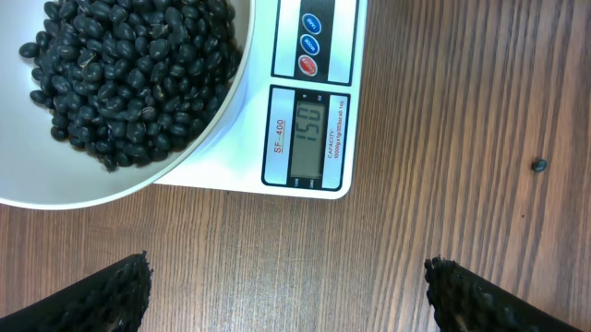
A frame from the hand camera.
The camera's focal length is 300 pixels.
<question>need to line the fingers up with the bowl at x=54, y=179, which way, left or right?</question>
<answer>Left</answer>
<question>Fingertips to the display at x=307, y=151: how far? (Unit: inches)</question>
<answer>4.6 inches</answer>
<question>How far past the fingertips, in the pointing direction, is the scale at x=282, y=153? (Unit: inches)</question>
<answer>4.5 inches</answer>
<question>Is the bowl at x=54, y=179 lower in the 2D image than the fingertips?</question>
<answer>No</answer>
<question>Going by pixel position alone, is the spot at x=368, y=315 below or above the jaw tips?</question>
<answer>Below</answer>
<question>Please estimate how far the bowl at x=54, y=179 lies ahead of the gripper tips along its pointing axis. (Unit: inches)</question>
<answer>2.4 inches</answer>
